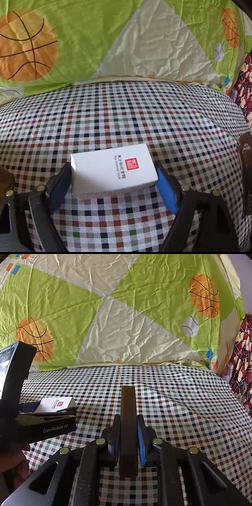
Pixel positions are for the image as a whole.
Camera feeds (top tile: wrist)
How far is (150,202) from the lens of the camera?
102 mm

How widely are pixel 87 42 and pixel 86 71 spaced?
0.057 meters

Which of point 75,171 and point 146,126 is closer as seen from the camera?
point 75,171

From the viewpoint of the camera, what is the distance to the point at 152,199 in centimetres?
10.4

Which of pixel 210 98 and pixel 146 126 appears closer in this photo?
pixel 146 126

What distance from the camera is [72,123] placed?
16.1 centimetres

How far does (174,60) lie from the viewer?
0.223 meters

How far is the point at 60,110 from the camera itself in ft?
0.580

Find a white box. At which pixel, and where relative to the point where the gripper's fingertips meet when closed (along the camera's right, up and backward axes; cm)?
[112, 171], offset (0.4, 0.3, 3.1)

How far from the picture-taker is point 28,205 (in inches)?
1.87

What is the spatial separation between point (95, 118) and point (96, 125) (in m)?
0.013

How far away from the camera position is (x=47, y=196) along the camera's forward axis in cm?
5.6

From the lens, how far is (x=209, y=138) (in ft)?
0.558

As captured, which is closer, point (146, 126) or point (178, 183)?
point (178, 183)

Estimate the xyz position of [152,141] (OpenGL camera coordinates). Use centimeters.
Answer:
(3.6, -2.0, -15.5)

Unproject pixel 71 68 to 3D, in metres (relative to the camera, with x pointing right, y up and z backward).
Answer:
(-0.094, 0.106, -0.178)

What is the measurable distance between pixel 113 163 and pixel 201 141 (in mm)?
149

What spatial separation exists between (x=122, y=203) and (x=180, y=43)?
30.0 centimetres

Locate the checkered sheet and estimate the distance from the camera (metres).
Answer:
[116,116], 0.178 metres
